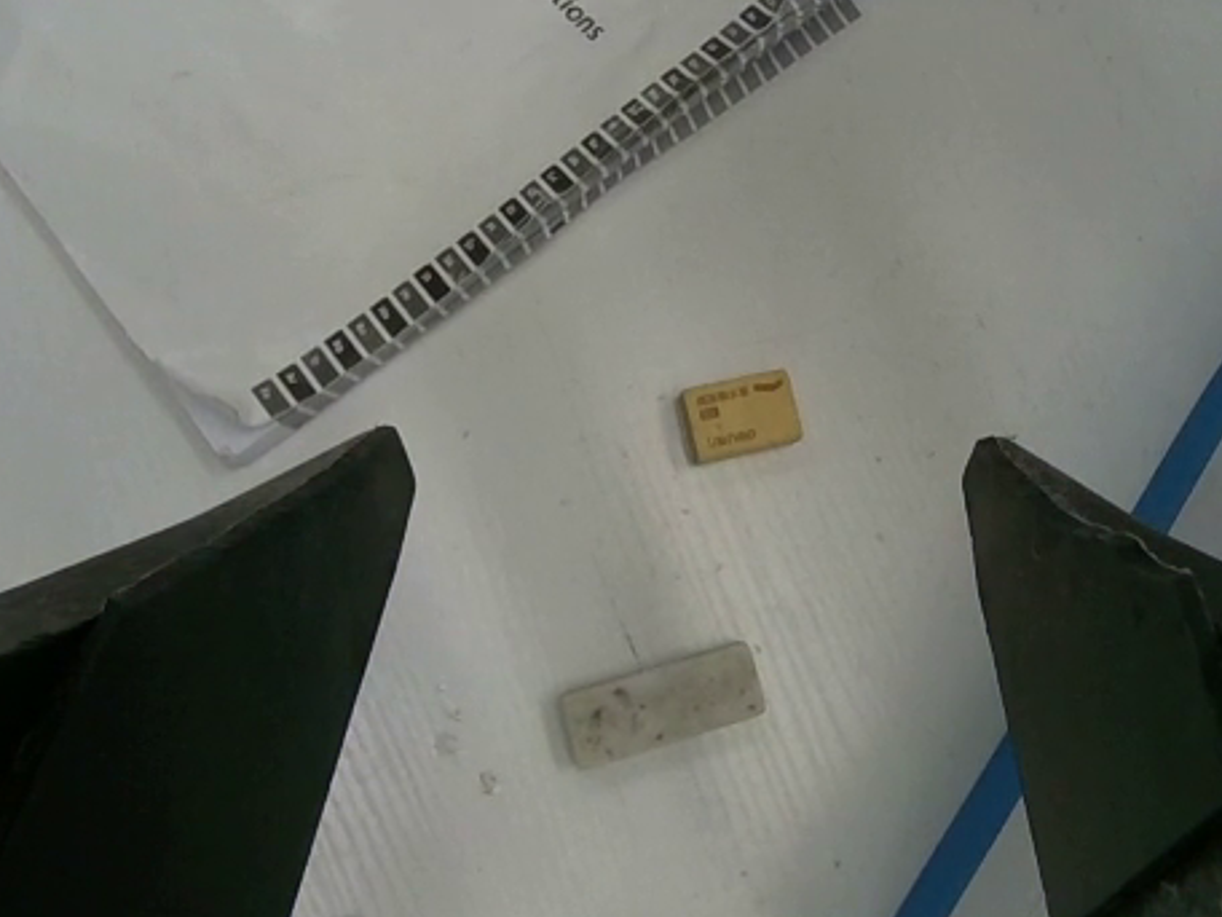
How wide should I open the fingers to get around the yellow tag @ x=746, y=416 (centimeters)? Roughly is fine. Best guess: 2 centimeters.
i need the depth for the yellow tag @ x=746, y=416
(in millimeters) That's 310 millimeters.
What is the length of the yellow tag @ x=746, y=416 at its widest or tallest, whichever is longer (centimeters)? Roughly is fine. Probably 3 centimeters.
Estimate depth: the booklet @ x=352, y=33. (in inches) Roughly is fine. It's about 13 inches away.
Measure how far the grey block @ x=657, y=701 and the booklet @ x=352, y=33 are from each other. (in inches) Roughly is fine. My estimate is 9 inches.
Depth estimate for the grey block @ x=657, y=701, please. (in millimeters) Depth: 288 millimeters.
